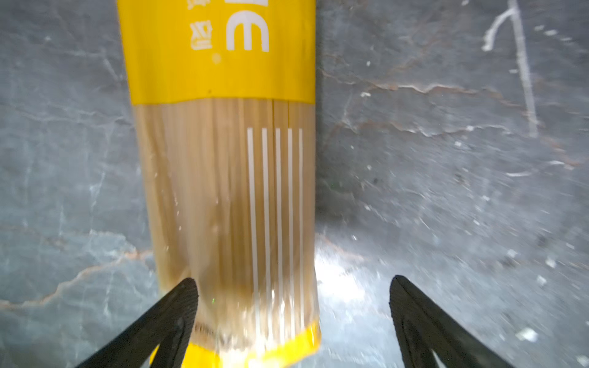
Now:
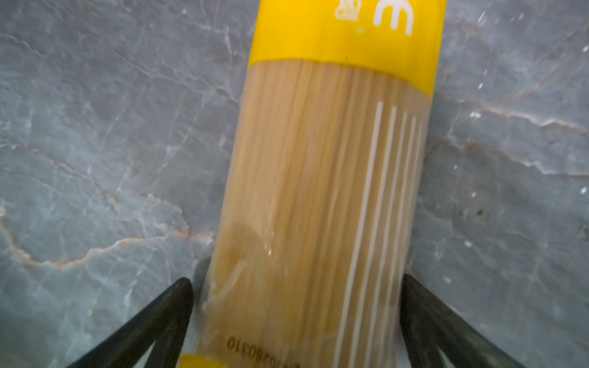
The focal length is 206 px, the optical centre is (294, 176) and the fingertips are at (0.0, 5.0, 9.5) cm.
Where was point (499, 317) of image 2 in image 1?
[394, 254]
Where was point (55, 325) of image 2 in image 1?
[56, 342]
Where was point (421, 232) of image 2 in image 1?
[329, 207]
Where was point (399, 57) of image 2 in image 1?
[261, 78]
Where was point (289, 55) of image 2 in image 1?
[161, 99]
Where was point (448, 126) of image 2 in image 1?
[342, 110]
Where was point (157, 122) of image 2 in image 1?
[70, 166]
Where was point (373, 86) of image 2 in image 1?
[245, 113]
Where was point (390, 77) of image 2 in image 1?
[259, 100]
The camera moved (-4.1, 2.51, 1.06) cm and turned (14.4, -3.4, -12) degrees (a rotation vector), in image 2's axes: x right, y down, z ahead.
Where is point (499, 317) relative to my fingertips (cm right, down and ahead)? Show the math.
In image 1: (394, 254)
Lens distortion: small
Corrected for the turn = (394, 254) rotated by (-14.4, 3.4, 12) degrees = (399, 351)
Shift in x = 399 - 499 = -100 px
Pixels from centre = 399 - 294 = 105 px
Depth = (focal length × move right - pixels from centre × move ahead) / shift = (206 × (-4.1) - 105 × 1.06) / (-100) = (-844.6 - 111.3) / (-100) = -955.9 / (-100) = 9.6 cm
Right of the camera ≈ 9.5 cm
Down from the camera ≈ 6.2 cm
Offset = (right, down, depth) - fingertips = (9.5, 6.2, 9.6) - (0.0, 5.0, 9.5) = (9.5, 1.2, 0.1) cm
Between the fingers? no
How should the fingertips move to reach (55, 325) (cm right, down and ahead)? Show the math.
In image 1: (56, 342)
Lens distortion: small, but non-square pixels can throw off triangulation
Depth ≈ 9.9 cm
Right of the camera ≈ -11.4 cm
Down from the camera ≈ 6.7 cm
Offset = (right, down, depth) - fingertips = (-11.4, 6.7, 9.9) - (0.0, 5.0, 9.5) = (-11.4, 1.7, 0.4) cm
Between the fingers? no
